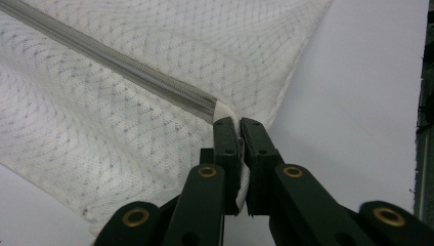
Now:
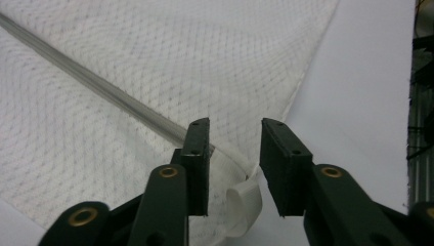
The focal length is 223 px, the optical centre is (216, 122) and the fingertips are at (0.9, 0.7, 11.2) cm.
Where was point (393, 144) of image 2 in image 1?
[402, 126]
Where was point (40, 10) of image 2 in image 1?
out of view
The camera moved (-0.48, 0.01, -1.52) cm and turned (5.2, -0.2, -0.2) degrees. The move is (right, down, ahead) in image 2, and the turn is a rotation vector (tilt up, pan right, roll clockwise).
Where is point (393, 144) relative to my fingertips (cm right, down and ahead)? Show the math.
Same point in image 1: (402, 126)
Lens distortion: small
With the camera's turn undone = (402, 126) rotated by (-5.2, 0.2, 0.2) degrees = (404, 147)
Shift in x = 404 − 393 = 11 px
Pixels from centre = 404 − 216 = 188 px
Depth = (focal length × move right − pixels from centre × move ahead) ÷ shift = (223 × (-0.48) − 188 × (-1.52)) ÷ 11 = (-107.04 − (-285.76)) ÷ 11 = 178.72 ÷ 11 = 16.2 cm
Right of the camera ≈ 13.0 cm
Down from the camera ≈ 1.6 cm
From the fingertips = (right, down, depth) − fingertips = (13.0, 1.6, 16.2) − (0.9, 0.7, 11.2) = (12.1, 0.9, 5.0) cm
Between the fingers? no
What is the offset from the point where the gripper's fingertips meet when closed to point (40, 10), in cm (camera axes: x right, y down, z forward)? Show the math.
Same point in image 1: out of view, so can't triangulate
Depth ≈ 18.2 cm
Right of the camera = (x − centre x) × depth ÷ focal length = (40 − 216) × 18.2 ÷ 223 = -14.4 cm
Down from the camera = (y − centre y) × depth ÷ focal length = (10 − 122) × 18.2 ÷ 223 = -9.1 cm
From the fingertips = (right, down, depth) − fingertips = (-14.4, -9.1, 18.2) − (0.9, 0.7, 11.2) = (-15.3, -9.8, 7.0) cm
Between the fingers? no
